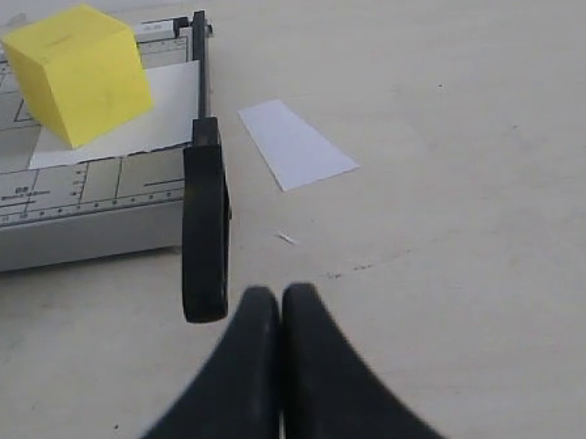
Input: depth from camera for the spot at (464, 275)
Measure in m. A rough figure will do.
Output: 0.35 m
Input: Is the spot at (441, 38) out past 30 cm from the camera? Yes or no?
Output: yes
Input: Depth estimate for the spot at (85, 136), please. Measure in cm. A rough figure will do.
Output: 41 cm
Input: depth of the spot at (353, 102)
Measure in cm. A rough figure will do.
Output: 49 cm
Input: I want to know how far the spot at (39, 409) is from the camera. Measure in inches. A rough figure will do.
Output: 12 in
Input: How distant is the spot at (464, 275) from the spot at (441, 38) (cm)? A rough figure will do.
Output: 28 cm
